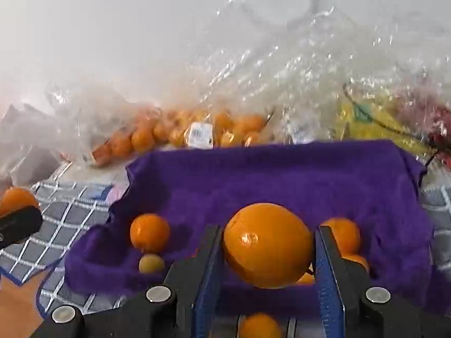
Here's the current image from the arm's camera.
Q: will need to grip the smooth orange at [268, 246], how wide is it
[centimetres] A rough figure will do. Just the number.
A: 3
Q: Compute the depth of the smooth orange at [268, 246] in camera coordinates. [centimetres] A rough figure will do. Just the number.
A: 10
